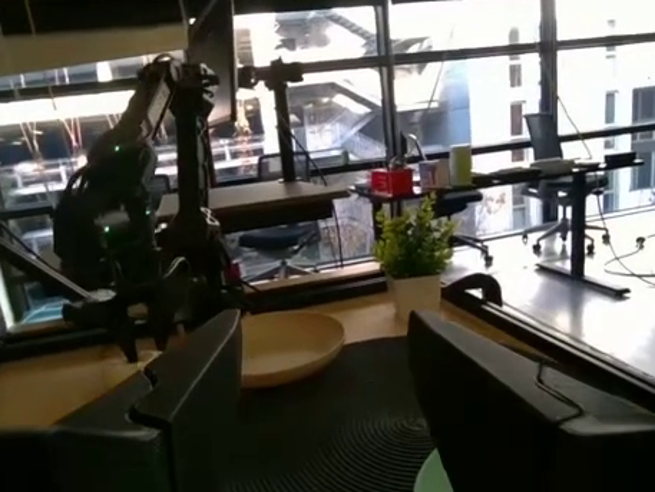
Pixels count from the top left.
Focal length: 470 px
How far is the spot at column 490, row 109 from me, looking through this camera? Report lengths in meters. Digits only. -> 3.55
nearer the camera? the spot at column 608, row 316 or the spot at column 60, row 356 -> spot at column 60, row 356
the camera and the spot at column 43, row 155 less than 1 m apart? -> No
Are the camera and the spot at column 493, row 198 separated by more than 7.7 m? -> No
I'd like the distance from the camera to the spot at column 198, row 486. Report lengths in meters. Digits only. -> 0.07
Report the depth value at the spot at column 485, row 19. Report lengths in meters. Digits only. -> 3.41
